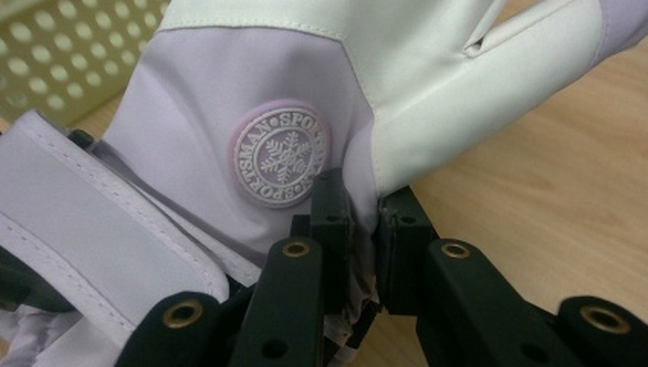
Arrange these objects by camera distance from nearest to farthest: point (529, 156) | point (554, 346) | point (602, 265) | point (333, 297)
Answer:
point (554, 346) < point (333, 297) < point (602, 265) < point (529, 156)

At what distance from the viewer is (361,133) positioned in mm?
93

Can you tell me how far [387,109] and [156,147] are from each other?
6.4 cm

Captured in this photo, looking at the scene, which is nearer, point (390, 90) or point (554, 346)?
point (554, 346)

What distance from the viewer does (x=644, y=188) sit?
0.188m

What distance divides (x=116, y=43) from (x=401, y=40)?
9.56 inches

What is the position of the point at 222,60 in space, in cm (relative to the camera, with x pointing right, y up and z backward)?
(-2.5, 3.0, -8.2)

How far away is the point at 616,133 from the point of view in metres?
0.210

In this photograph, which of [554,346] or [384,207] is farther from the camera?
[384,207]

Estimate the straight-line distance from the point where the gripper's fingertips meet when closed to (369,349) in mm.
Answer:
84

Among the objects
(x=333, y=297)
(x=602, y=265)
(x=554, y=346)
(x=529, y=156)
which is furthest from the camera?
(x=529, y=156)

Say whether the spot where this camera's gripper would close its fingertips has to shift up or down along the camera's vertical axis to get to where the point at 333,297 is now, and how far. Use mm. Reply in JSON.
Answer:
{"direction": "down", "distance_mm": 20}

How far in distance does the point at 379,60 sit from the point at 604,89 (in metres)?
0.236

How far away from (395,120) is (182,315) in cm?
6.6

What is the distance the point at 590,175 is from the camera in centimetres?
19.5

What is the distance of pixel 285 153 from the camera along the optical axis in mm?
92

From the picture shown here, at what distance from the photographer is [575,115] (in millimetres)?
220

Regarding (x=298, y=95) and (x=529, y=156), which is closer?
(x=298, y=95)

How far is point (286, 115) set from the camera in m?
0.087

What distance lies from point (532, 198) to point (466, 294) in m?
0.164

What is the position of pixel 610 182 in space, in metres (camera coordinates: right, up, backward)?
(0.167, 0.000, -0.192)

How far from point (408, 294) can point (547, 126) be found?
19.7 cm

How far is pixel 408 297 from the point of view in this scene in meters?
0.082

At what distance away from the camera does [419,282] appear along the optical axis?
0.262 feet

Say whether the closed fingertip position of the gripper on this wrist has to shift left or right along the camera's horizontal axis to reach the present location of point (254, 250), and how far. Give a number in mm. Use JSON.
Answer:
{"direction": "left", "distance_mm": 29}

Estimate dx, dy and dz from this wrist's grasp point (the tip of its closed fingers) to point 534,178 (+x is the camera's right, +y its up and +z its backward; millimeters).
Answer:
(117, 10, -85)

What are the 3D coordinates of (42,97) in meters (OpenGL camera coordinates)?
(-0.192, 0.059, -0.224)
